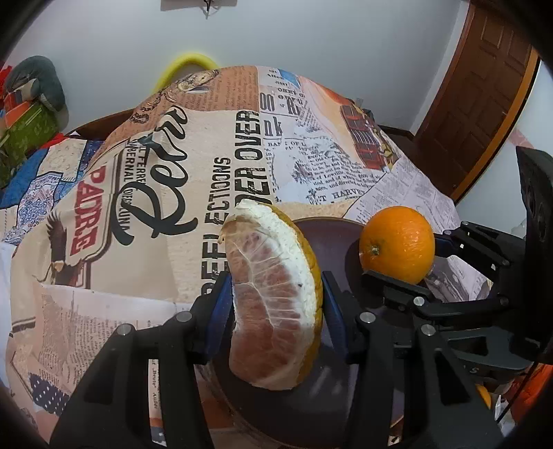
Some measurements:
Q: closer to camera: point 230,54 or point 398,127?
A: Point 230,54
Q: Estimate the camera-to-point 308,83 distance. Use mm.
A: 461 millimetres
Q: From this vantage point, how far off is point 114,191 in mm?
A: 194 millimetres
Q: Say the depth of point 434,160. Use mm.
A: 1617 millimetres
